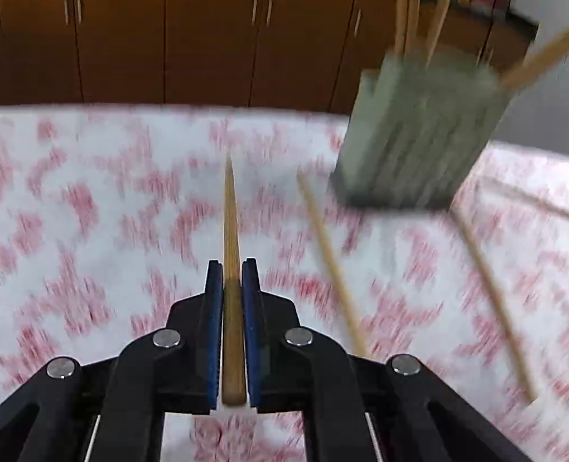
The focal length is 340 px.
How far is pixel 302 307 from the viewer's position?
23.1cm

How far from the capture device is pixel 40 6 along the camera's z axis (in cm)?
87.1

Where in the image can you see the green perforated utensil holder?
(418, 133)

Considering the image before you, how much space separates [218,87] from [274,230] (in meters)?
1.265

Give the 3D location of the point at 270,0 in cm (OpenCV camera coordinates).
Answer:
(-2.5, -87.3, 110.3)

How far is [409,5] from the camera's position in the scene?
6.36 inches

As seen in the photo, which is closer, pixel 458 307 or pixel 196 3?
pixel 458 307

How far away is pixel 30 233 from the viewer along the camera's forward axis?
212 millimetres

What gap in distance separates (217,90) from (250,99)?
0.506 ft

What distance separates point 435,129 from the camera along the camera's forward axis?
0.250m

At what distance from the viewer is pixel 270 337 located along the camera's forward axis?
0.263 feet

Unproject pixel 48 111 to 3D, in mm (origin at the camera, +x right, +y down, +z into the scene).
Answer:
(-271, -133, 311)

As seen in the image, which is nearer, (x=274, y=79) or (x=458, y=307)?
(x=458, y=307)

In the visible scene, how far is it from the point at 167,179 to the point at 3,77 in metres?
1.490

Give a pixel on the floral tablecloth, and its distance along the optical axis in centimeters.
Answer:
[10, 240], 20.2 centimeters

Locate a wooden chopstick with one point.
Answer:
[230, 223]

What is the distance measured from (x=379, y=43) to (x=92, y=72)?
1255mm

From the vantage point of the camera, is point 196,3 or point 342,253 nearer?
point 342,253

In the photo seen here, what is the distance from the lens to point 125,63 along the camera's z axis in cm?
116.9

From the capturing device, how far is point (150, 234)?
0.242 meters
